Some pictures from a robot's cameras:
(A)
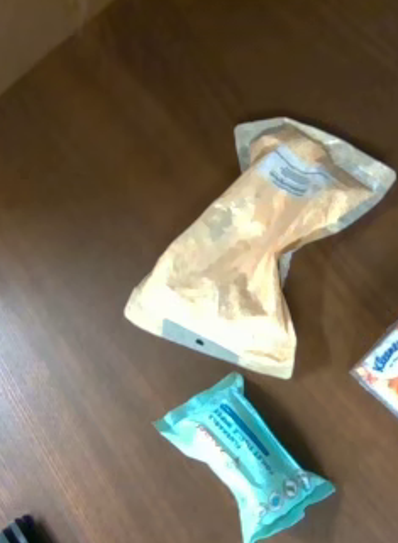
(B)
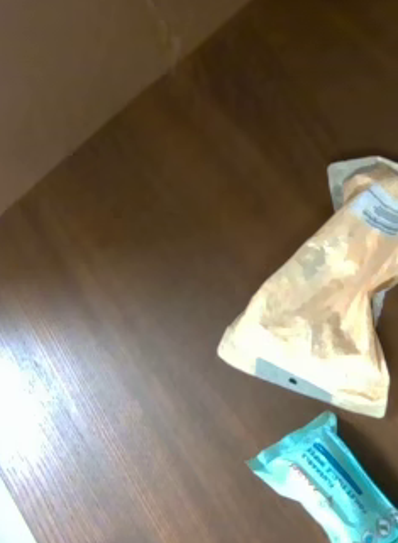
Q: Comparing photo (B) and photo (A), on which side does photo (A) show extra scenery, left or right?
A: Right.
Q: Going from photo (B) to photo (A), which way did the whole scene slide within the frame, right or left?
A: Left.
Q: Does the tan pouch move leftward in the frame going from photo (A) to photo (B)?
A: No.
